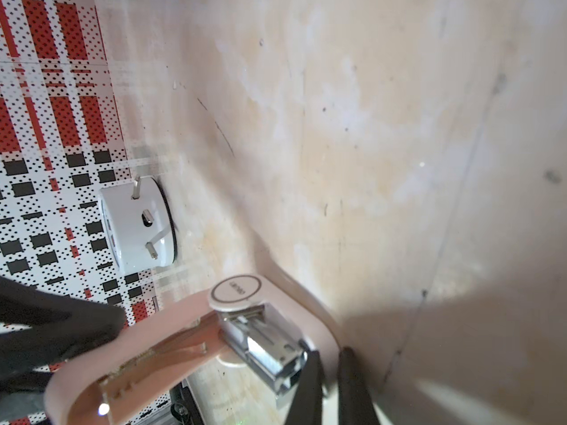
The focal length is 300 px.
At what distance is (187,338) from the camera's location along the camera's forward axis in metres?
0.126

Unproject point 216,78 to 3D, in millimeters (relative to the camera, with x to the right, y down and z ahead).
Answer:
(-28, -55, 135)

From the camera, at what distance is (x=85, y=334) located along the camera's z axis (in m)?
0.111

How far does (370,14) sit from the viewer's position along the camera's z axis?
0.193 feet

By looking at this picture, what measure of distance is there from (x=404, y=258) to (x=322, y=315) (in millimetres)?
48

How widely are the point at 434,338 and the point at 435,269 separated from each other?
0.017 metres

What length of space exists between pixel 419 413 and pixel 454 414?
1.2 cm

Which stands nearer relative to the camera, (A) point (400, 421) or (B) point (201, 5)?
(A) point (400, 421)

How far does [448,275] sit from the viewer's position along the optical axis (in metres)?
0.058

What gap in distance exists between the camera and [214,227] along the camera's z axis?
0.625 ft

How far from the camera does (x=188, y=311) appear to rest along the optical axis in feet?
0.421

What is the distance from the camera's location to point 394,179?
64 mm

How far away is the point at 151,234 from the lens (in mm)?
296

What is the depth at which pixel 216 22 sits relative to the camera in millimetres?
123

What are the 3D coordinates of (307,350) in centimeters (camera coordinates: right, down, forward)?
(0.9, 4.3, 10.0)

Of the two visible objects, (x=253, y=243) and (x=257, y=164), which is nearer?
(x=257, y=164)

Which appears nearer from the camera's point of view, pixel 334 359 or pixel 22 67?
pixel 334 359

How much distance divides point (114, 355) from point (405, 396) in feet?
0.303

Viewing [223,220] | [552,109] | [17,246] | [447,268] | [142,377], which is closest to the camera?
[552,109]

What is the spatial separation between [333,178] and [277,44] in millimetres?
42

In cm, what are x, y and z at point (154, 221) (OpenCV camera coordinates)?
(-11.5, 0.7, 29.5)

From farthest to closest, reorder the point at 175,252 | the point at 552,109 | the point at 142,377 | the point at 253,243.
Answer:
the point at 175,252
the point at 253,243
the point at 142,377
the point at 552,109

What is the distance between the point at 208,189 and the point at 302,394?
128 millimetres
